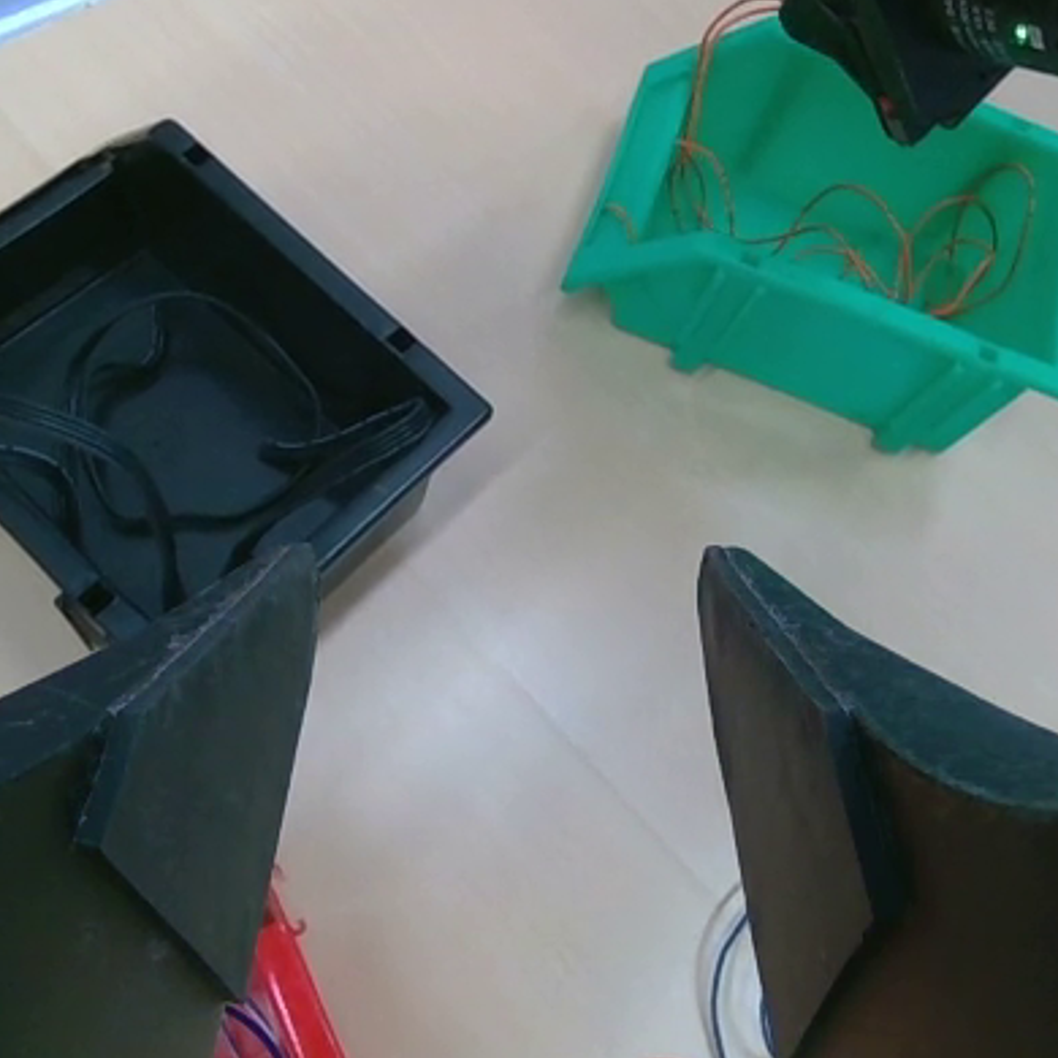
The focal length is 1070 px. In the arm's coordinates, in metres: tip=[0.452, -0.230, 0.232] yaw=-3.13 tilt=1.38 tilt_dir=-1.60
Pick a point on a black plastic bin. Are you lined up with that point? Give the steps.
Black plastic bin: pixel (139, 305)
Spot straight below the gripper: (406, 810)
Gap right in the image ≈ -0.106 m
Gap up in the image ≈ 0.168 m
Image right, in the arm's axes = (cos(yaw), sin(yaw)) = (cos(-3.13), sin(-3.13)) = (-1.000, -0.012)
Image up, in the arm's axes = (-sin(yaw), cos(yaw)) = (0.012, -1.000)
Move = gap right × image right + gap up × image up = -0.106 × (-1.000, -0.012) + 0.168 × (0.012, -1.000) = (0.108, -0.167) m
Target = tip + move = (0.452, -0.230) + (0.108, -0.167) = (0.560, -0.397) m
Length of the move = √(0.108² + (-0.167)²) = 0.199 m
Lined up (within 0.02 m)? 0.199 ≥ 0.02, so no
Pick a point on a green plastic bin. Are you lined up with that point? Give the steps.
Green plastic bin: pixel (790, 128)
Spot straight below the gripper: (406, 810)
Gap right in the image ≈ 0.140 m
Gap up in the image ≈ 0.264 m
Image right, in the arm's axes = (cos(yaw), sin(yaw)) = (cos(-3.13), sin(-3.13)) = (-1.000, -0.012)
Image up, in the arm's axes = (-sin(yaw), cos(yaw)) = (0.012, -1.000)
Move = gap right × image right + gap up × image up = 0.140 × (-1.000, -0.012) + 0.264 × (0.012, -1.000) = (-0.137, -0.266) m
Target = tip + move = (0.452, -0.230) + (-0.137, -0.266) = (0.315, -0.496) m
Length of the move = √((-0.137)² + (-0.266)²) = 0.299 m
Lined up (within 0.02 m)? 0.299 ≥ 0.02, so no
